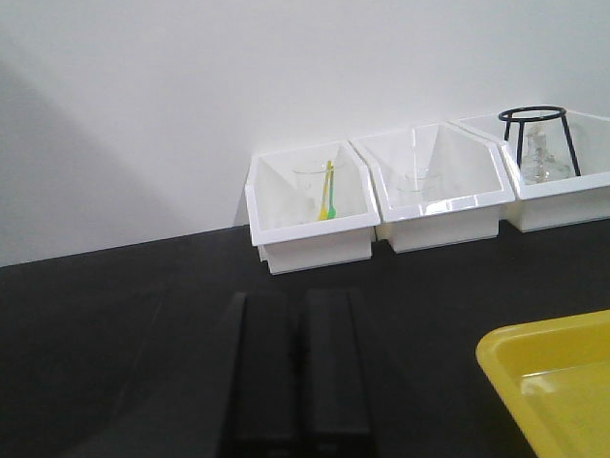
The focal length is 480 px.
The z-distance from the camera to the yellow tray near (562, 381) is 14.3 inches.
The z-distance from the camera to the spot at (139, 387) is 17.1 inches.
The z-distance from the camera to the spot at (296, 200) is 29.3 inches.
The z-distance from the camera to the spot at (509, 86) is 29.4 inches.
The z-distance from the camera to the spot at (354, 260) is 23.6 inches.
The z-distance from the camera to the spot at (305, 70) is 28.1 inches.
